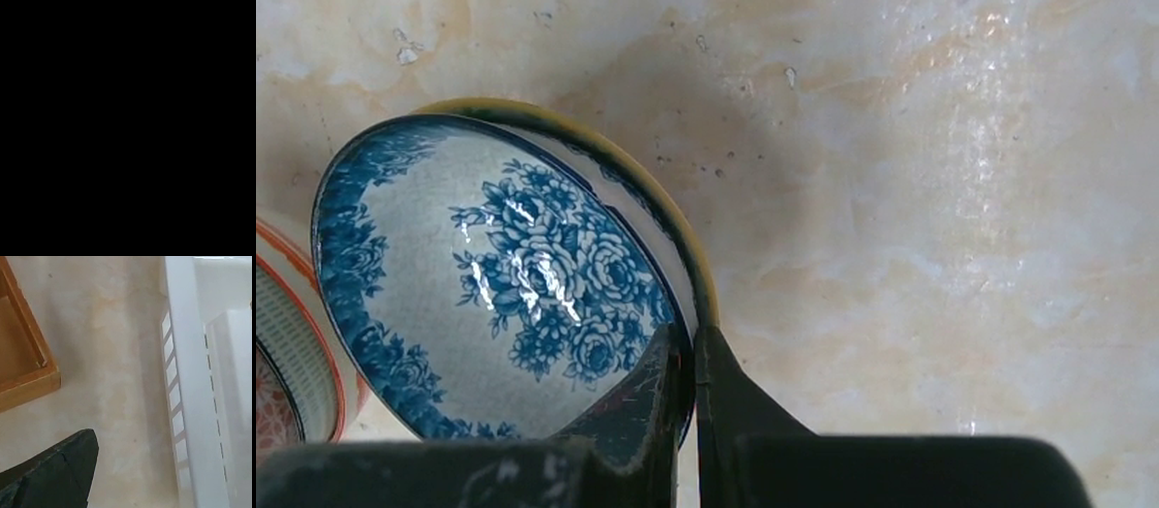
camera range to pixel (11, 387) (centimeters)	28.7
less depth (pixel (135, 355) vs pixel (77, 440))	pixel (77, 440)
pixel (87, 312) camera range (centimeters)	36.2
distance pixel (114, 396) to pixel (135, 355) (centimeters)	4.2
pixel (114, 396) depth (centimeters)	34.6
pixel (111, 330) depth from viewpoint (centimeters)	36.1
depth to pixel (110, 376) (centimeters)	35.0
